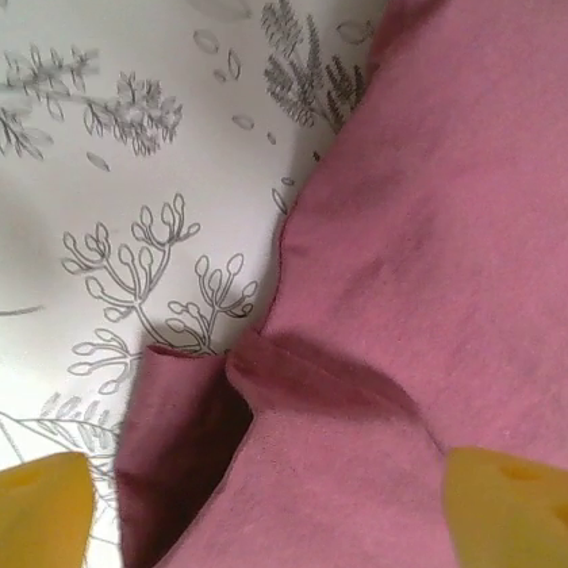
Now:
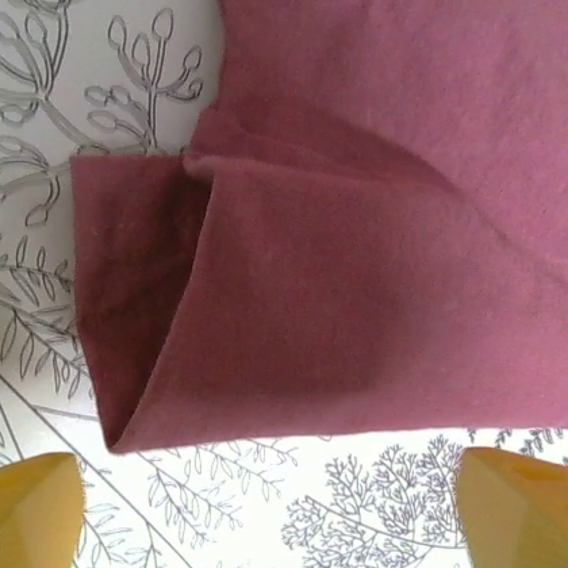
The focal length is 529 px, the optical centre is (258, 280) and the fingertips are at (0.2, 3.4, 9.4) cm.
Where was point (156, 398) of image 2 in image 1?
[174, 559]
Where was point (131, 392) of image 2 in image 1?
[149, 535]
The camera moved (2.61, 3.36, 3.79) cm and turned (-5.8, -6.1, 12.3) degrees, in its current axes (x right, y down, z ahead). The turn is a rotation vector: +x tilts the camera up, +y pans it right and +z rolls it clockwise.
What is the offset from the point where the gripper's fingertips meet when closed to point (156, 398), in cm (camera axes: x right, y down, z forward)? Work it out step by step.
Match in image 1: (174, 559)
Lens distortion: small
Corrected for the turn = (174, 559) rotated by (5.8, 6.1, -12.3) degrees = (286, 498)
Disparity in x = 286 - 156 = 130 px
Pixels from centre = 286 - 258 = 28 px
Depth = (focal length × move right - pixels from centre × move ahead) / disparity = (529 × 2.61 - 28 × 3.79) / 130 = (1380.69 - 106.12) / 130 = 1274.57 / 130 = 9.8 cm
Right of the camera = (x - centre x) × depth / focal length = (156 - 258) × 9.8 / 529 = -1.9 cm
Down from the camera = (y - centre y) × depth / focal length = (398 - 280) × 9.8 / 529 = 2.2 cm
From the fingertips = (right, down, depth) - fingertips = (-1.9, 2.2, 9.8) - (0.2, 3.4, 9.4) = (-2.1, -1.2, 0.4) cm
Would closing now pinch that exact spot? maybe
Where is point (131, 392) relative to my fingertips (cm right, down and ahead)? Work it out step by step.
Match in image 1: (149, 535)
Lens distortion: small
Corrected for the turn = (149, 535) rotated by (5.8, 6.1, -12.3) degrees = (258, 480)
Disparity in x = 258 - 131 = 127 px
Pixels from centre = 258 - 258 = 0 px
Depth = (focal length × move right - pixels from centre × move ahead) / disparity = (529 × 2.61 - 0 × 3.79) / 127 = (1380.69 - 0) / 127 = 1380.69 / 127 = 10.9 cm
Right of the camera = (x - centre x) × depth / focal length = (131 - 258) × 10.9 / 529 = -2.6 cm
Down from the camera = (y - centre y) × depth / focal length = (392 - 280) × 10.9 / 529 = 2.3 cm
From the fingertips = (right, down, depth) - fingertips = (-2.6, 2.3, 10.9) - (0.2, 3.4, 9.4) = (-2.8, -1.1, 1.5) cm
Would closing now pinch that exact spot? no
